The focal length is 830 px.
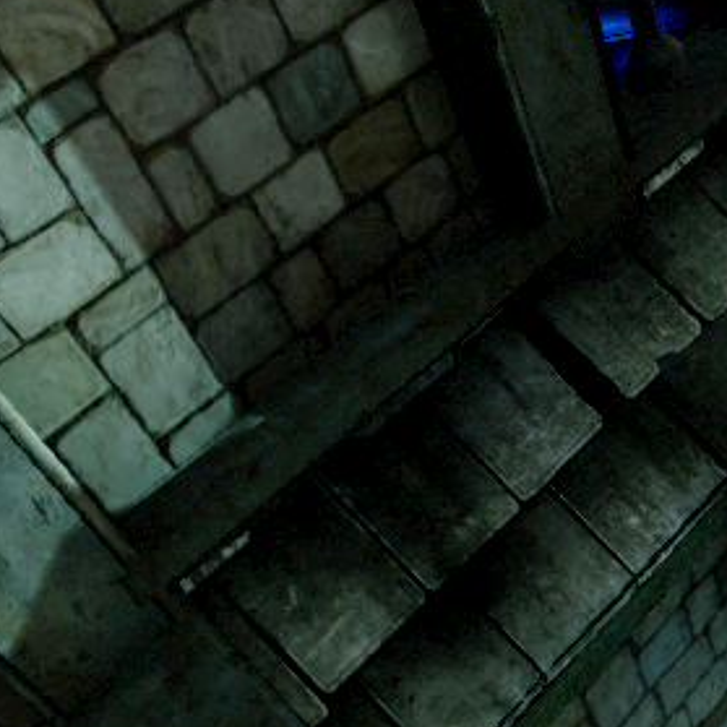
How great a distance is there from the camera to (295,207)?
12.7 ft

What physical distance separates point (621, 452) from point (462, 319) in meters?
0.99

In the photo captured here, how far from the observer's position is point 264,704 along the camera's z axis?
320 centimetres

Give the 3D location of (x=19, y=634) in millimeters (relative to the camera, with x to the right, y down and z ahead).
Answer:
(-1251, 999, 2975)

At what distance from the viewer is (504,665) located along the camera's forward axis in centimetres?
341

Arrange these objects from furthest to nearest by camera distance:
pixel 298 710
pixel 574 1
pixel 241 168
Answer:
pixel 574 1 > pixel 241 168 > pixel 298 710

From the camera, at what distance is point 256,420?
148 inches

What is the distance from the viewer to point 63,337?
3391mm

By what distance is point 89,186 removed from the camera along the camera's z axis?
11.1ft

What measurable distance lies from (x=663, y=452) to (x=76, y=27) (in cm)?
302

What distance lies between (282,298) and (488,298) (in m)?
0.95

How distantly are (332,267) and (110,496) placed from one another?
57.0 inches

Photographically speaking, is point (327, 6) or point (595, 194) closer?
point (327, 6)

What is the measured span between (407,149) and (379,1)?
61 centimetres

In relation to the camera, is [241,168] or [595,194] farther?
[595,194]

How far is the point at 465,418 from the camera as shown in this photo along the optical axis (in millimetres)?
3869

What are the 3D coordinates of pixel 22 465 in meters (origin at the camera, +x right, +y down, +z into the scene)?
(-1.18, 0.37, 2.93)

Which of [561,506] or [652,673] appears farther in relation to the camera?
[652,673]

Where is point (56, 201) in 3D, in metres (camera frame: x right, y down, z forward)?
(-1.14, -0.57, 3.33)

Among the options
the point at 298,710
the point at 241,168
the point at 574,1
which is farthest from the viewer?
the point at 574,1

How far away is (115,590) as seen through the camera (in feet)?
10.4

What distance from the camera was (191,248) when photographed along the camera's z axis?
11.9 feet

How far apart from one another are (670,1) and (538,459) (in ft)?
15.2
